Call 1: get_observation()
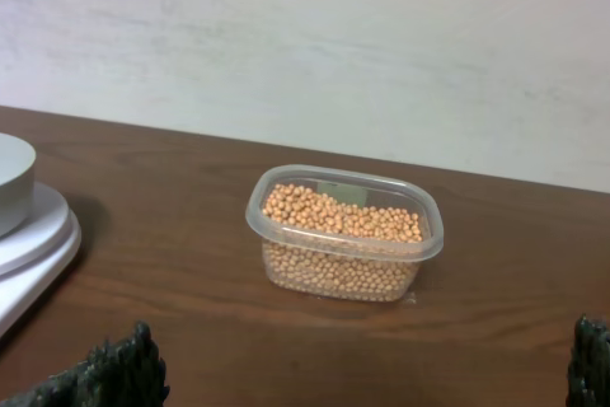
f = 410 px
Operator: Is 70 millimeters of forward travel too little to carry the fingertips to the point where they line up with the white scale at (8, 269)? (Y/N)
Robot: Y.
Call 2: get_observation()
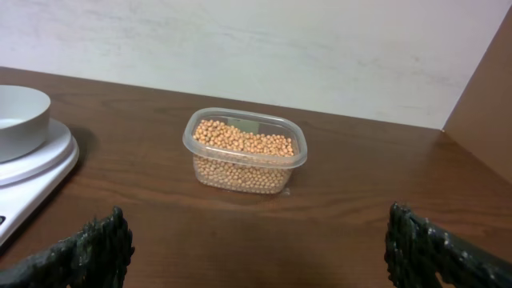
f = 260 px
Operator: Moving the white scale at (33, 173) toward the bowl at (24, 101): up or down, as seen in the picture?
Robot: Up.
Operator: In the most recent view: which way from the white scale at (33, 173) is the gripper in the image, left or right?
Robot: Right.
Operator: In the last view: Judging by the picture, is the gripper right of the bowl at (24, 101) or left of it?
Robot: Right.
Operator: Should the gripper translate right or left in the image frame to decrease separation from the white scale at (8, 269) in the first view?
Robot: Left.
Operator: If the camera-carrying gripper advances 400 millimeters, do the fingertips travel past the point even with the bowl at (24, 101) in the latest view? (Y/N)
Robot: Y.
